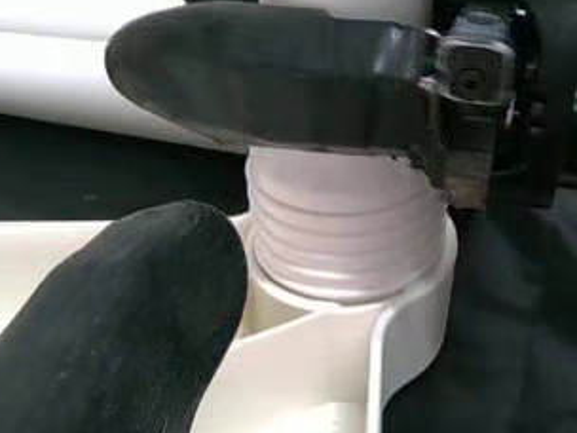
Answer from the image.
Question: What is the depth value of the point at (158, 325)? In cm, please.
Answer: The depth is 7.7cm.

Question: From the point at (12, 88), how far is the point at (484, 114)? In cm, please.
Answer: My estimate is 21.6cm.

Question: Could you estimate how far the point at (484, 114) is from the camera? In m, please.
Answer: The camera is 0.128m from the point at (484, 114).

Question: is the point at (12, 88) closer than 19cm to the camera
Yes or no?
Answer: no

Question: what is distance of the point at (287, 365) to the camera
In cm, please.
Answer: Somewhere near 17.9cm.

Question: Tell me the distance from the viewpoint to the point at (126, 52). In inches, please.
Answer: It's roughly 6.0in from the lens.

